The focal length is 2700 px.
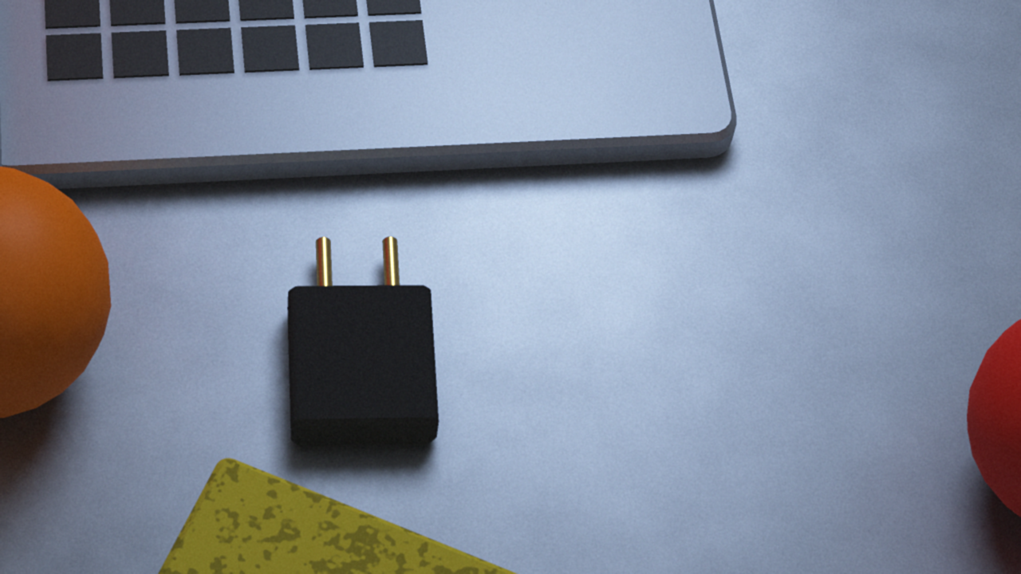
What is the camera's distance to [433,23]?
0.81 metres

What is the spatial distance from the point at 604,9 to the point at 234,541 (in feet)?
0.73

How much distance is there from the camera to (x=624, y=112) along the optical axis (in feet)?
2.61

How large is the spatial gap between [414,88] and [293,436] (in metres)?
0.12

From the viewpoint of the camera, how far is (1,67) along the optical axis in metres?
0.79

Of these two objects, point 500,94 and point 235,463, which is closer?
point 235,463

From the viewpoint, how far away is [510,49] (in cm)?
80.5

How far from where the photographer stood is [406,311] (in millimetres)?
751

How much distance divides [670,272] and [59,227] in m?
0.18

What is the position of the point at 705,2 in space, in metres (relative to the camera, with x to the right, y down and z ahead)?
(0.059, -0.086, 0.821)

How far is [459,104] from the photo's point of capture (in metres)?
0.79

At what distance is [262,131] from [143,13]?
54 mm

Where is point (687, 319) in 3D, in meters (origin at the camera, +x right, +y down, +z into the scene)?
(0.051, 0.009, 0.774)

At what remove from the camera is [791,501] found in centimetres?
74.6

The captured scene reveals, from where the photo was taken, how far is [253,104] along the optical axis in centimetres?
78.6

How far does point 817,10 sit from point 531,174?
11.2 cm

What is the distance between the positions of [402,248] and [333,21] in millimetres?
76

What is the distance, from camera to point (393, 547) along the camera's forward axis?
0.68 metres

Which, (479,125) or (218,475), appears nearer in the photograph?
(218,475)

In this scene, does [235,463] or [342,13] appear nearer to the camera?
[235,463]

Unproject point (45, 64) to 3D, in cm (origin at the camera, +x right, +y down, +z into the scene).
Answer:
(-13.5, -6.5, 78.7)
